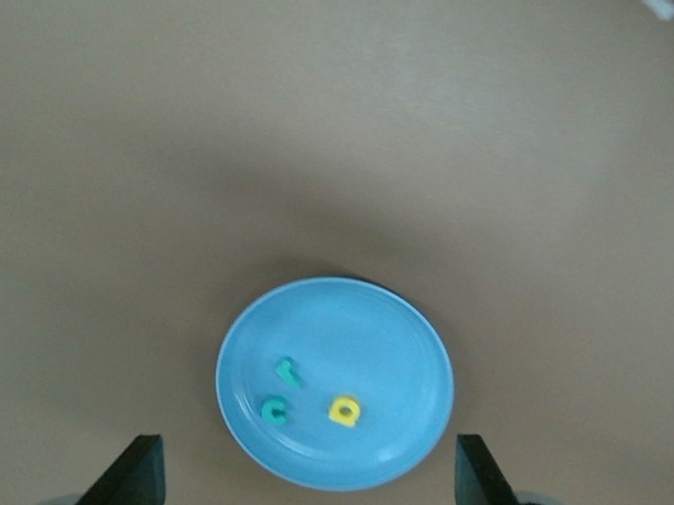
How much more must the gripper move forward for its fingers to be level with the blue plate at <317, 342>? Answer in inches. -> about 10.1 in
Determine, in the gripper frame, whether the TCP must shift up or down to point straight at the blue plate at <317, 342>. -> down
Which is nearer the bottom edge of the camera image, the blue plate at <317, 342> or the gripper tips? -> the gripper tips
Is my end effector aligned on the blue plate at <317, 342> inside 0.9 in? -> no
